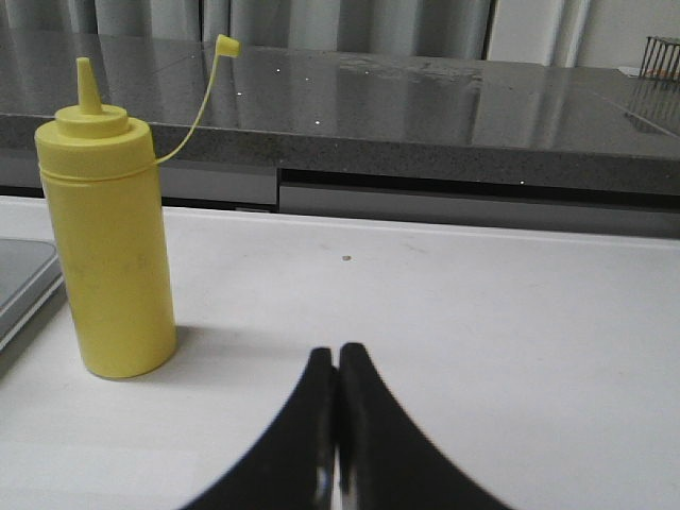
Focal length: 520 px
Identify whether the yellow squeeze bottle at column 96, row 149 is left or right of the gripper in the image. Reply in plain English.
To line up with the yellow squeeze bottle at column 96, row 149, the gripper must shift left.
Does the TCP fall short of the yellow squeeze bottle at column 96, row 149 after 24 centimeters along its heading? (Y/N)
N
